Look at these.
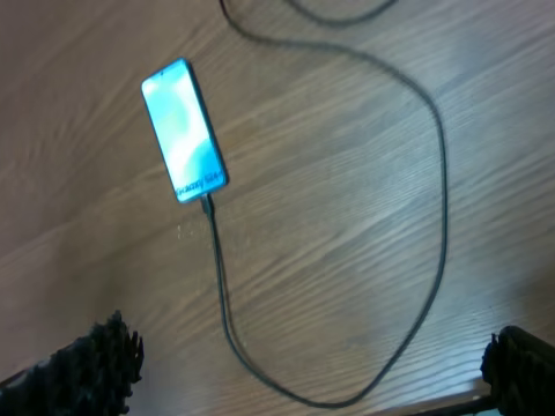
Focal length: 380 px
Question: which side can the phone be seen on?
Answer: left

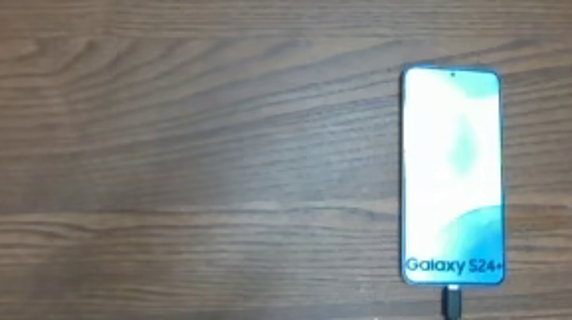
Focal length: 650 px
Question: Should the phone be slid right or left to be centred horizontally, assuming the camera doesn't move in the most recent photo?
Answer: left

